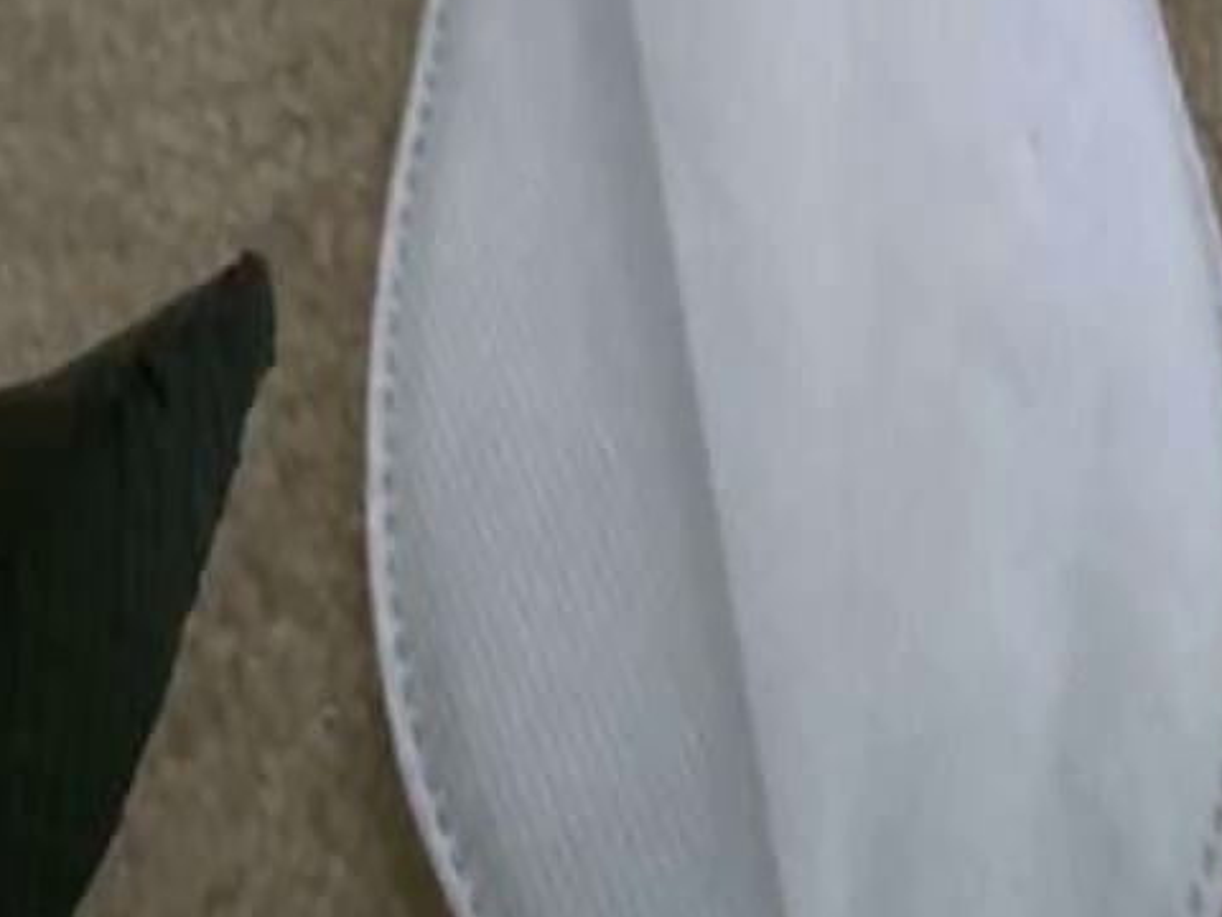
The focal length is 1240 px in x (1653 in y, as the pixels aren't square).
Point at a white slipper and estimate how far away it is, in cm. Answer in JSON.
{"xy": [821, 492], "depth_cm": 14.6}
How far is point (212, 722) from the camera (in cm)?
14.8
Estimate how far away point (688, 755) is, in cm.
13.8
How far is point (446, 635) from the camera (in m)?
0.146
